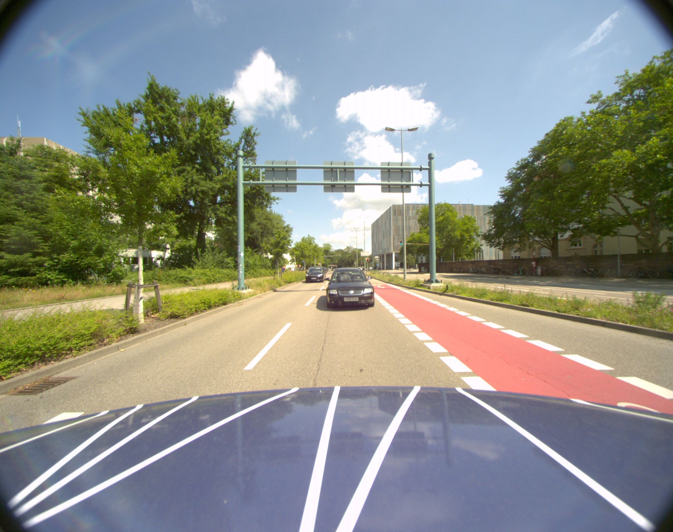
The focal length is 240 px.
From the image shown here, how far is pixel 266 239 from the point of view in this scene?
3602 cm

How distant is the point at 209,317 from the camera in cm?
800

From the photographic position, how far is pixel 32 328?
167 inches

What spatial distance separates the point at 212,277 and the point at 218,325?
47.0ft

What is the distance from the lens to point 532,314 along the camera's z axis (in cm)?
663

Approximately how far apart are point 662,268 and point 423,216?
40033mm

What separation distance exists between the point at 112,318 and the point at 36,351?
2.00 meters

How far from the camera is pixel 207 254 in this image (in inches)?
928

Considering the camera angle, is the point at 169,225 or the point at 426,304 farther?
the point at 426,304

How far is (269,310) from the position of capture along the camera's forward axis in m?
9.43

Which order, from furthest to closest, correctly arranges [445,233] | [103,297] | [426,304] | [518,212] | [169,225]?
[445,233] → [518,212] → [103,297] → [426,304] → [169,225]

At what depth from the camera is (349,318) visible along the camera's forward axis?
24.6 ft

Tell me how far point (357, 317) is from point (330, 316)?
971 millimetres

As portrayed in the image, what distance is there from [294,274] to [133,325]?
19.1 metres

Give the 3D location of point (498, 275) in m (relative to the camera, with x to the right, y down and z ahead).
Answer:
(22.65, 0.95, 33.37)

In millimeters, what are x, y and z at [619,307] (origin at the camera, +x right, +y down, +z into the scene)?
(7647, 1062, 6413)

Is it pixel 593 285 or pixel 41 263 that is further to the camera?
pixel 593 285

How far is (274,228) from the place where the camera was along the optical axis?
129ft

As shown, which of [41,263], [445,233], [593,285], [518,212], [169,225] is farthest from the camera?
[445,233]

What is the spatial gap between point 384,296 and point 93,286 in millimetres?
14772

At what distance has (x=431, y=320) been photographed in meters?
6.86

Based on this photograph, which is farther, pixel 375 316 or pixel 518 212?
pixel 518 212

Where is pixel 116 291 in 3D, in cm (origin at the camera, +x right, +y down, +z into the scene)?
(-1138, 119, 1214)
